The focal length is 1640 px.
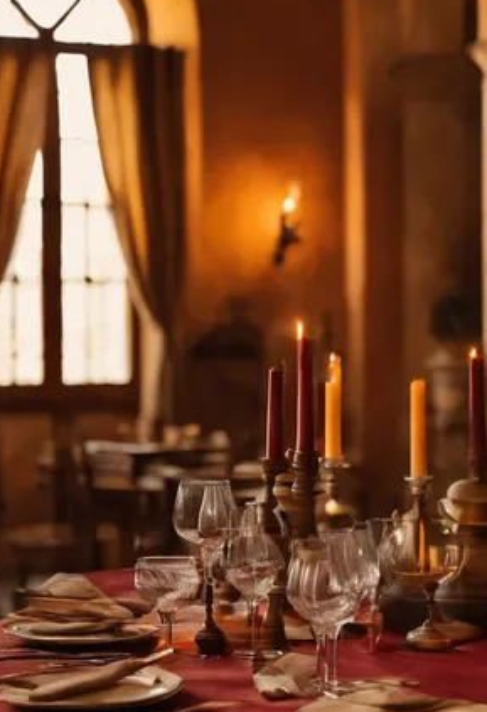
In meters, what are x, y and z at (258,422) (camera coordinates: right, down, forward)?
(0.09, 0.38, 9.41)

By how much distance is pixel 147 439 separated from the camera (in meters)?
9.37

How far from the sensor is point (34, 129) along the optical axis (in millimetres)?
9655

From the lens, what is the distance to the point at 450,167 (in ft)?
31.4

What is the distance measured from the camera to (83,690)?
2.36m

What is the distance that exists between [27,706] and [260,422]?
23.4 feet

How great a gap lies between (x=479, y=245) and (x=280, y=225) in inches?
48.0

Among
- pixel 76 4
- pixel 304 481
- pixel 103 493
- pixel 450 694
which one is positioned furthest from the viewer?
pixel 76 4

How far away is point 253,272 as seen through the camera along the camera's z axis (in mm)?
9636

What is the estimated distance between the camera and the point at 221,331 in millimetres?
9535

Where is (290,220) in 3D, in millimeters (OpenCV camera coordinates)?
(278, -798, 9607)

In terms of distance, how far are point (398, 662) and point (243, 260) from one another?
702cm

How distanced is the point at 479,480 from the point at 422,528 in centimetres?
18

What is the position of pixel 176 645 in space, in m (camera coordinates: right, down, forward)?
(-0.12, 0.50, 2.84)

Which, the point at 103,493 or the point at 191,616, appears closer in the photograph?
the point at 191,616

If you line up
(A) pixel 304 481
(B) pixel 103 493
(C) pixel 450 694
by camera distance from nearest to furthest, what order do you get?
1. (C) pixel 450 694
2. (A) pixel 304 481
3. (B) pixel 103 493

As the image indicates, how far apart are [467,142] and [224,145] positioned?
1509 millimetres

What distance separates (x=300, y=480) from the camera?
2.97 meters

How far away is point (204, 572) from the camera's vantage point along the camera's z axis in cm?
283

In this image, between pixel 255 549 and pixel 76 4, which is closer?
pixel 255 549

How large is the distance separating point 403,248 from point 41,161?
2.30 metres

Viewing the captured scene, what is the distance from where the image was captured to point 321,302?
32.0 feet

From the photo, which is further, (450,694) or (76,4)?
(76,4)
